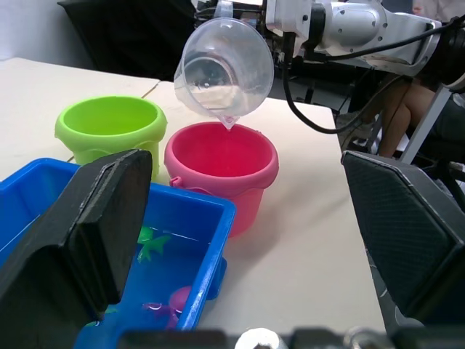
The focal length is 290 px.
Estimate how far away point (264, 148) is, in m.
0.319
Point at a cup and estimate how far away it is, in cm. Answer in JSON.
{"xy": [97, 127], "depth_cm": 35.1}
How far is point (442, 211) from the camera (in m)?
0.060
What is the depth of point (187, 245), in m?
0.283
